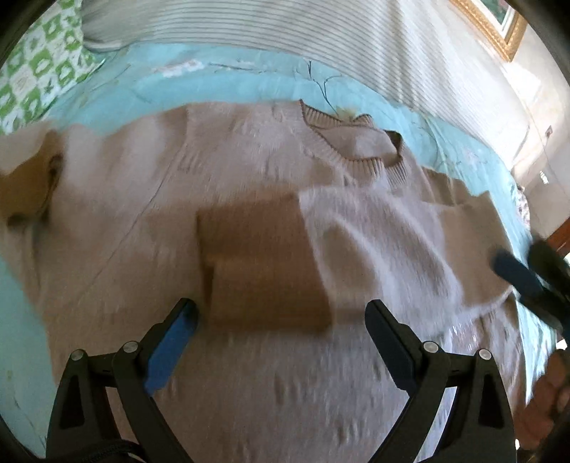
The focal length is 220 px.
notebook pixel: no notebook visible
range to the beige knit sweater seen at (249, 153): 166 mm
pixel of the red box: red box not found
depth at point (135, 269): 108 mm
